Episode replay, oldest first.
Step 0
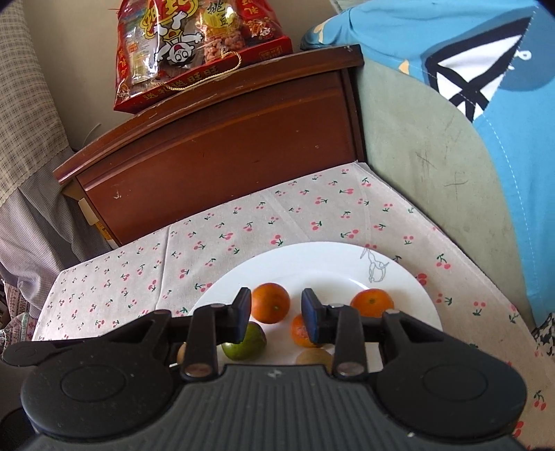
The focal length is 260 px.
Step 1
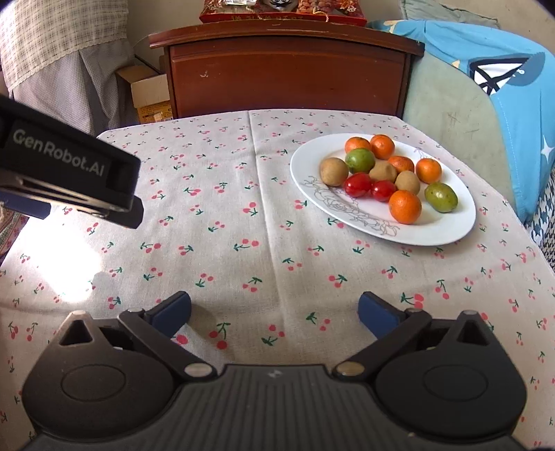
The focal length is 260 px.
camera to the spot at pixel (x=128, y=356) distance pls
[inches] 2 inches
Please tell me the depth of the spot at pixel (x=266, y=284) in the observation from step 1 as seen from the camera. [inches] 7 inches
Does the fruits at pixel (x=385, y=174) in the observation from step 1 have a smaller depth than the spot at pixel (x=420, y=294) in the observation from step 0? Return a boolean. false
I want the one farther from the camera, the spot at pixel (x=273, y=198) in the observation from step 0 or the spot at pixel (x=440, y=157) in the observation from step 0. the spot at pixel (x=273, y=198) in the observation from step 0
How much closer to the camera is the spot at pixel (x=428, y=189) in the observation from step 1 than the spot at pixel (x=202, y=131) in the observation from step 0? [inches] 4 inches
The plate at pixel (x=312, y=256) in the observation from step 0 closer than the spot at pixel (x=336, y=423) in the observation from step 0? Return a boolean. false
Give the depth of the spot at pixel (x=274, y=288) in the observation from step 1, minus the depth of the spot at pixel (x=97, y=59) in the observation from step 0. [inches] -13 inches
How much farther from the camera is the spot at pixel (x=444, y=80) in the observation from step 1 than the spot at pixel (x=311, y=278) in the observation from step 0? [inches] 3 inches
